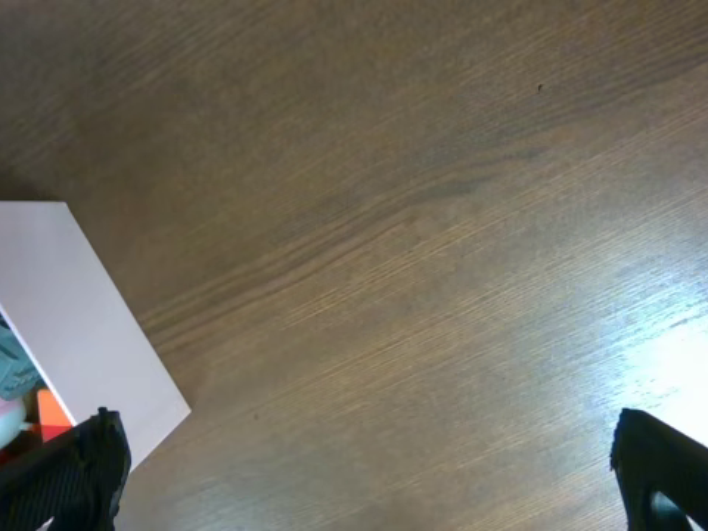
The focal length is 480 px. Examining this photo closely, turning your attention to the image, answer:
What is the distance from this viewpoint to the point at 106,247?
36.1cm

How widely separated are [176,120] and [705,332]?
15.95 inches

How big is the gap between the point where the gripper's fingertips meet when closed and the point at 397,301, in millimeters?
254

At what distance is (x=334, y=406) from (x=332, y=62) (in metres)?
0.248

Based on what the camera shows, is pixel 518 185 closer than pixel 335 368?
Yes

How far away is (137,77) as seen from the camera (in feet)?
1.130

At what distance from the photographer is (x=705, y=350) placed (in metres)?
0.332

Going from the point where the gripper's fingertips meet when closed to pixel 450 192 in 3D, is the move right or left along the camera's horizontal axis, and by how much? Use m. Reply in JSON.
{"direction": "right", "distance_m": 0.067}

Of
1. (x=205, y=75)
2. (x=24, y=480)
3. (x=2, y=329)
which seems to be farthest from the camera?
(x=205, y=75)

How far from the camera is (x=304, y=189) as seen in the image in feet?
1.126

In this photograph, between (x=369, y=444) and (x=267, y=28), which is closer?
(x=267, y=28)

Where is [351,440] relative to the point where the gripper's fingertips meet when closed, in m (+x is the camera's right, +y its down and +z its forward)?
(-0.002, 0.098, 0.267)

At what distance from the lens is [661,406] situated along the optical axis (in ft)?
1.112

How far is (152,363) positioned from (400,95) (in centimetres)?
26.5

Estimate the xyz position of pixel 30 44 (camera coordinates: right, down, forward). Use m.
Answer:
(-0.237, -0.162, 0.349)

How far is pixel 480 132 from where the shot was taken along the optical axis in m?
0.328

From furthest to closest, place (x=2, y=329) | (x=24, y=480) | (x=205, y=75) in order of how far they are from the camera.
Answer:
1. (x=205, y=75)
2. (x=2, y=329)
3. (x=24, y=480)

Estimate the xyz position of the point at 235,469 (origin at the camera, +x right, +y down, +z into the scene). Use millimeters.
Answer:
(-92, 159, 373)

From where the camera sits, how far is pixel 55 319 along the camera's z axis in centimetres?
29.2

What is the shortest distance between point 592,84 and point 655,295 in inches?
5.99

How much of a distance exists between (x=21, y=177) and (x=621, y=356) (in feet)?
1.516

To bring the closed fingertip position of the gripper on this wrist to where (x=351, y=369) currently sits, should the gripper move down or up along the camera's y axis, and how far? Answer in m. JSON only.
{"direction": "down", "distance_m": 0.043}

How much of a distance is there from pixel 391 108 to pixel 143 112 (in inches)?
7.07

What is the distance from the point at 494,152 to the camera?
0.329 m

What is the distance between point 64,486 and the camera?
0.077 meters

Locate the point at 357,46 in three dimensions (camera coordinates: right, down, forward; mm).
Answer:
(3, -151, 329)
